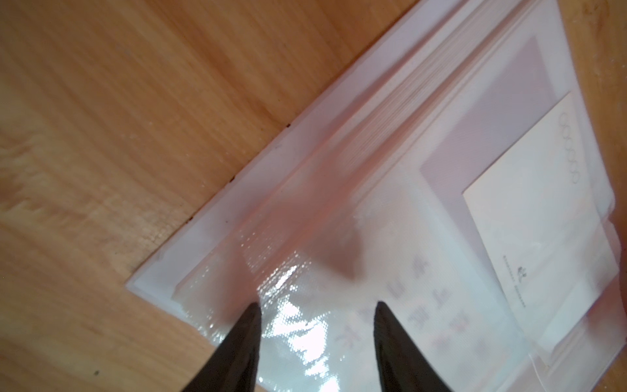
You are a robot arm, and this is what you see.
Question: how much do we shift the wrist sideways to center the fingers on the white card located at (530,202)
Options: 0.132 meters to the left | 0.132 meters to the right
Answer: 0.132 meters to the right

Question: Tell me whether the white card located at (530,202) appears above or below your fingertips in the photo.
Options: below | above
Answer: above

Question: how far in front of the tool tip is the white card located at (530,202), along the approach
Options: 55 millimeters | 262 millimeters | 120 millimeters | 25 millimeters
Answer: 55 millimeters

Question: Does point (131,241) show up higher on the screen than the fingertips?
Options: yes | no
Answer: yes

